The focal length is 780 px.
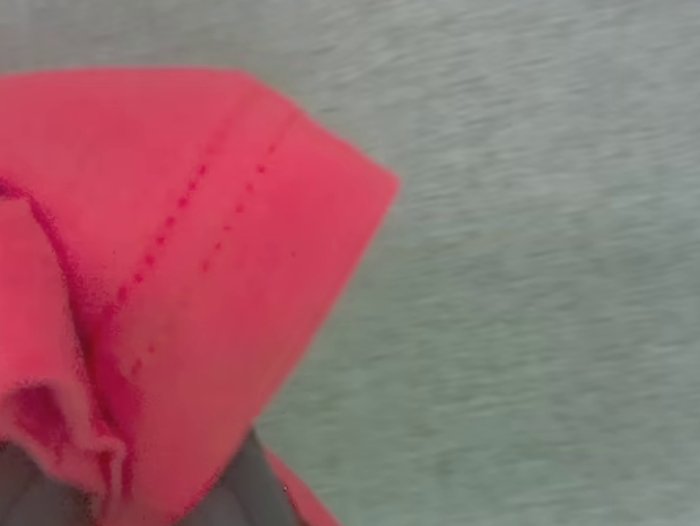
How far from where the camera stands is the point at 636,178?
14.5 cm

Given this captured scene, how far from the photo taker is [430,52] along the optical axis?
0.457 ft

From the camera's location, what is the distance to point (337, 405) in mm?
135

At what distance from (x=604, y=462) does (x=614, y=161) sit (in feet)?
0.158

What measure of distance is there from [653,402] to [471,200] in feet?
0.136

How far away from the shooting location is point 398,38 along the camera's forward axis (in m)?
0.138

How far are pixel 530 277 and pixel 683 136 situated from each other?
0.114ft

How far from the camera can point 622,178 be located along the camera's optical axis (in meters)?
0.144

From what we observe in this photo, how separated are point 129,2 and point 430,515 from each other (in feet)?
0.324

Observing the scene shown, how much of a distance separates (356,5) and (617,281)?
0.061 meters

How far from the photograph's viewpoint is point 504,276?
5.52 inches

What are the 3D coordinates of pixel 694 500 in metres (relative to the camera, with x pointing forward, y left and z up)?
(0.146, -0.051, -0.036)

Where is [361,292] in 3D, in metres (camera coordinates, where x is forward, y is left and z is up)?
(0.136, -0.001, -0.005)

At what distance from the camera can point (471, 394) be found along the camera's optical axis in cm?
13.8

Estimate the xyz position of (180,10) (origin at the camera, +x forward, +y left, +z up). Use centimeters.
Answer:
(13.1, 2.8, 4.4)

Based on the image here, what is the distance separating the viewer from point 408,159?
138 mm

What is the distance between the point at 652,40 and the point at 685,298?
1.68 inches

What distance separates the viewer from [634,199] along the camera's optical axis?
14.5 cm
